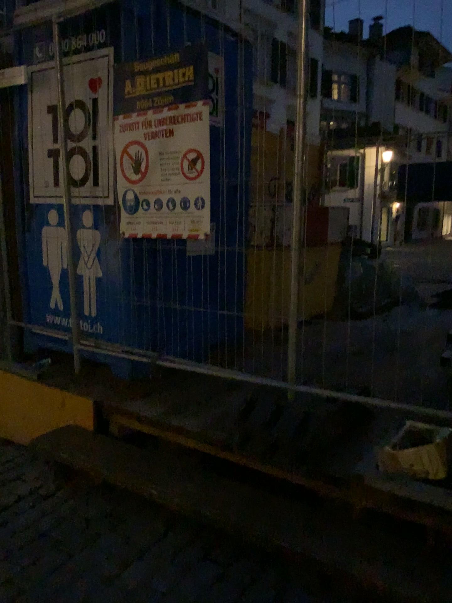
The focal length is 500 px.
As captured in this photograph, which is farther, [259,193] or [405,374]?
[405,374]

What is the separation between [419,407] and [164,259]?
146cm

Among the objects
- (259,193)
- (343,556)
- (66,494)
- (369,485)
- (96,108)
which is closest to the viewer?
(343,556)

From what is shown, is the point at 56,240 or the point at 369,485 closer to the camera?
the point at 369,485

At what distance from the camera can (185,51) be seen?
7.45ft

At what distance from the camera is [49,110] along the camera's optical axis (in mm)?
3049

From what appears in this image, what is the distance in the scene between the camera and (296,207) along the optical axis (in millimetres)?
2059

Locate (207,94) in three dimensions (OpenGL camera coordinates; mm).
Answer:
(-80, 901, -2250)

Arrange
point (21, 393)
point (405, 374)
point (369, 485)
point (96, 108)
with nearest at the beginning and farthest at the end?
point (369, 485) → point (96, 108) → point (405, 374) → point (21, 393)

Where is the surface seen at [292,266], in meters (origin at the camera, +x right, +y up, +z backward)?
(0.28, 0.12, -2.10)

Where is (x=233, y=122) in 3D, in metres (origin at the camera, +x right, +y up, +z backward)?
(0.05, 1.16, -3.36)

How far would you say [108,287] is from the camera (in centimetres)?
291

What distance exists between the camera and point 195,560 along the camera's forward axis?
6.69 feet

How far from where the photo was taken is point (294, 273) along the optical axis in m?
2.10

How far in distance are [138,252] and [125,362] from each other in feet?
2.24

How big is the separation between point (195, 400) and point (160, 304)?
57cm

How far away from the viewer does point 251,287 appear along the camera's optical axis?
224cm

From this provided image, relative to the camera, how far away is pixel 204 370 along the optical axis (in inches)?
92.4

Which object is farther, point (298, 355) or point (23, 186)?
point (23, 186)

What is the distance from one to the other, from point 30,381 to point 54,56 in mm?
1992

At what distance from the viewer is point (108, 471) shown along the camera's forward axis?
7.89 ft

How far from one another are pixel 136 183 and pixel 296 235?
36.8 inches

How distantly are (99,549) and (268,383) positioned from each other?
3.35 ft
